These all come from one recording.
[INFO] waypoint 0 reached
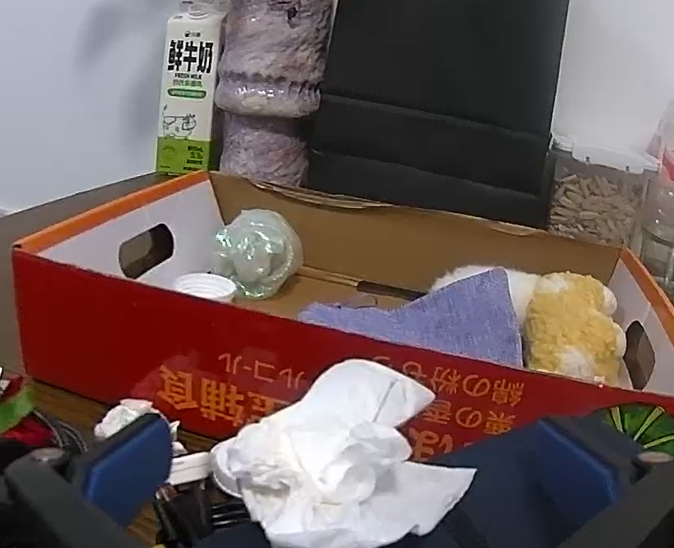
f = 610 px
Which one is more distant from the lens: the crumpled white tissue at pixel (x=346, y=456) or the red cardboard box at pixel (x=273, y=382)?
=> red cardboard box
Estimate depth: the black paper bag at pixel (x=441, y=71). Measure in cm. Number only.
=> 61.5
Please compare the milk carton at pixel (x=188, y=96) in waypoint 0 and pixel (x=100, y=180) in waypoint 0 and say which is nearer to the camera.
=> milk carton at pixel (x=188, y=96) in waypoint 0
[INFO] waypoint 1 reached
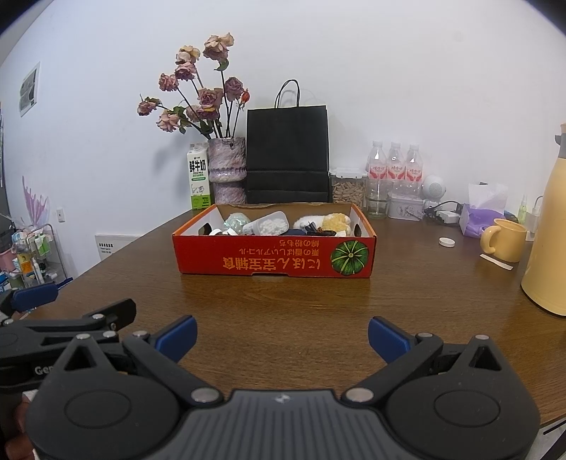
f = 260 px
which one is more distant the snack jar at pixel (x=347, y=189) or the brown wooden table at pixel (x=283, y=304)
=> snack jar
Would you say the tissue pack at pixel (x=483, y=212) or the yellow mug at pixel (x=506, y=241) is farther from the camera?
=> tissue pack
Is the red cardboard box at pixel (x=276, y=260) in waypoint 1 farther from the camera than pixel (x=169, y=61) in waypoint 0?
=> No.
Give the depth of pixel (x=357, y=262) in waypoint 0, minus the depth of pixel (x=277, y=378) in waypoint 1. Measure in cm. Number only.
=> 23.1
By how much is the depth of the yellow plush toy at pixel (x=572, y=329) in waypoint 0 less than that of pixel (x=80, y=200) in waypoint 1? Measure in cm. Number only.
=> 84.2
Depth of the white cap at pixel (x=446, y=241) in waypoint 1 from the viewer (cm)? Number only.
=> 53.4
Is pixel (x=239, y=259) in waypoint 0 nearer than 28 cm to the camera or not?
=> No.
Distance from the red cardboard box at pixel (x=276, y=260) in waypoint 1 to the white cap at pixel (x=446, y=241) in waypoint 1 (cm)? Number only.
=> 41.5
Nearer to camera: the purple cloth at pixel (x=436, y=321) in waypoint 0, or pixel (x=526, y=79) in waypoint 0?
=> purple cloth at pixel (x=436, y=321) in waypoint 0
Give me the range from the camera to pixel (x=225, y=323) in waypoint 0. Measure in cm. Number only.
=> 24.6
